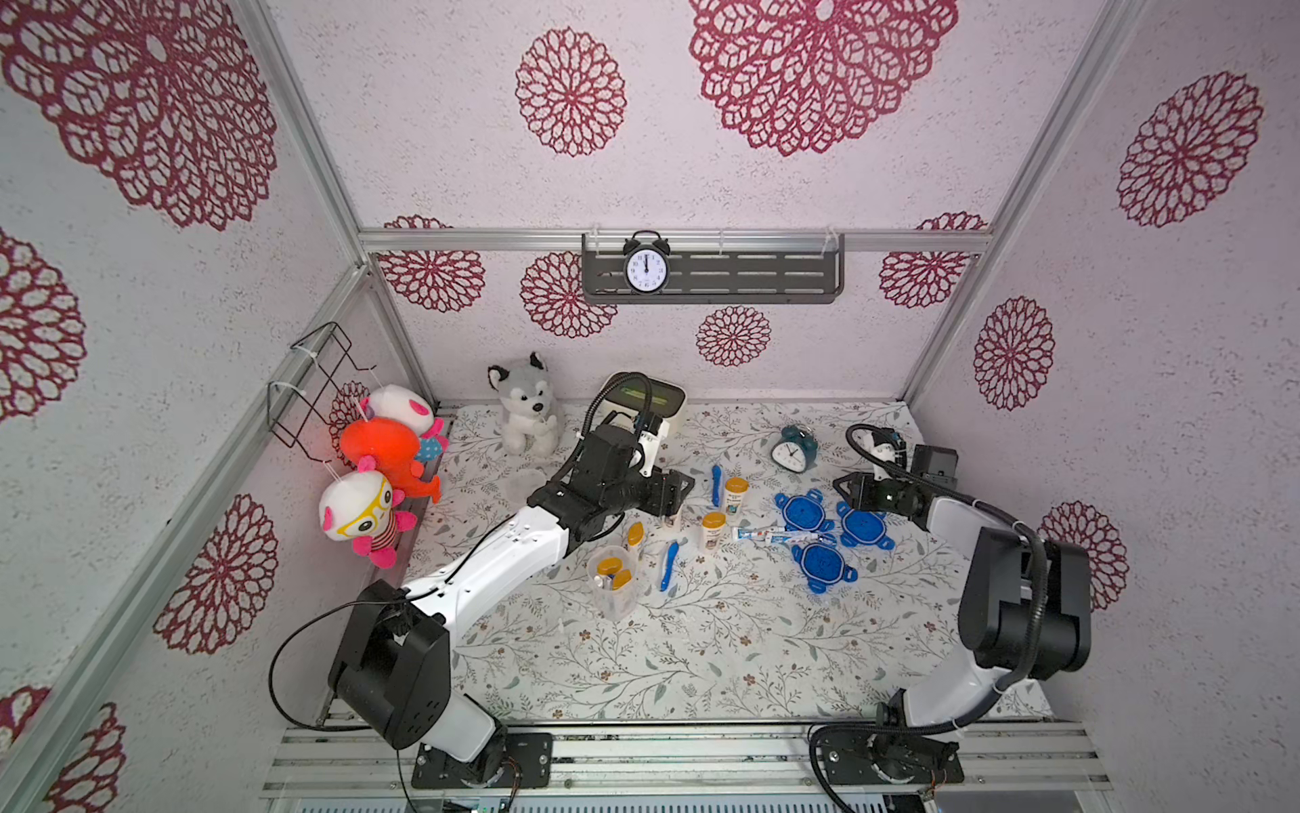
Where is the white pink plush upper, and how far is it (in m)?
(392, 402), 0.957 m
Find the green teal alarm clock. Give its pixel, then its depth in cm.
(795, 450), 107.0 cm
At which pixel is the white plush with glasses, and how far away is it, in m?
(359, 505), 0.817 m
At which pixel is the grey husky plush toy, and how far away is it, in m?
(531, 417), 1.017 m
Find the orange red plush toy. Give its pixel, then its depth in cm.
(391, 442), 90.7 cm
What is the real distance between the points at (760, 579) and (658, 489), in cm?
35.1
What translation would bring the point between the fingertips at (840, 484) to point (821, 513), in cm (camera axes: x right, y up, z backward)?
-1.7, -6.4, -5.6
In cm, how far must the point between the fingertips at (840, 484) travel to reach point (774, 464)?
16.8
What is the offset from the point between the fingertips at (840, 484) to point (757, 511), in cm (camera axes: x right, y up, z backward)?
-14.6, -6.2, -6.8
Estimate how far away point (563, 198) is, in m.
0.91
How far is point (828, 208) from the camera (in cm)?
92.5
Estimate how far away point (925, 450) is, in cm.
79.5
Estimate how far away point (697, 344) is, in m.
1.17
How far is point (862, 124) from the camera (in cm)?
81.8
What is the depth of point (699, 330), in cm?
113.7
